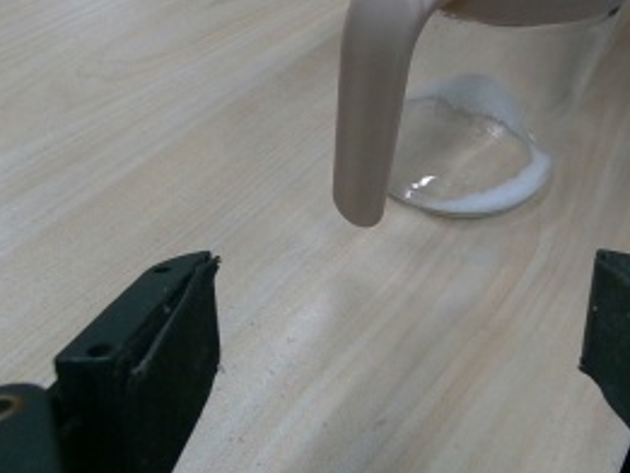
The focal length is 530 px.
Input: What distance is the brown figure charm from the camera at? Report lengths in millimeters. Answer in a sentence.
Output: I don't see any brown figure charm in this image.
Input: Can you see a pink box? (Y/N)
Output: N.
Input: The beige handle — depth? Report lengths in millimeters. Tell me briefly.
Output: 130 mm or so.
